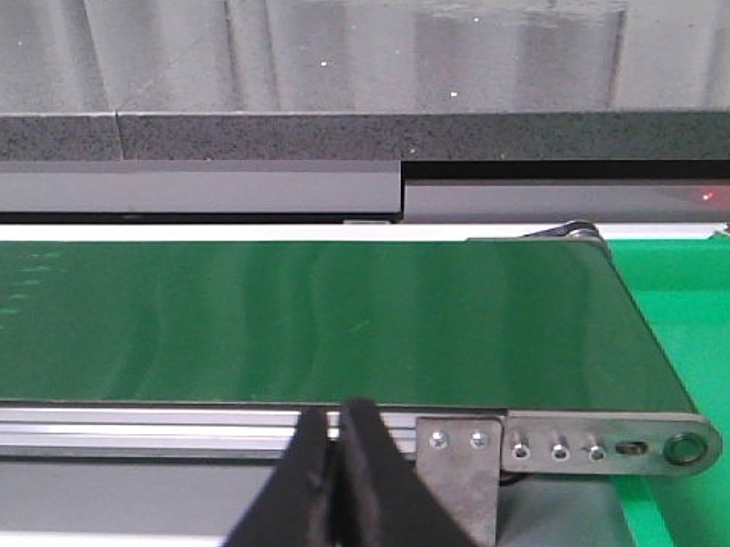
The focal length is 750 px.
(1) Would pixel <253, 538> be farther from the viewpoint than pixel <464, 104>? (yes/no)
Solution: no
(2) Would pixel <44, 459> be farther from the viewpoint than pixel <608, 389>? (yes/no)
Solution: yes
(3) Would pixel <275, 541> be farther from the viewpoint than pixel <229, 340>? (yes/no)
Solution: no
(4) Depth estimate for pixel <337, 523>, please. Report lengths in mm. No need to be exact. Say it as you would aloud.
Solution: eighty-nine millimetres
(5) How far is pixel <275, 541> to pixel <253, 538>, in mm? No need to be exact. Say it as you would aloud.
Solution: two millimetres
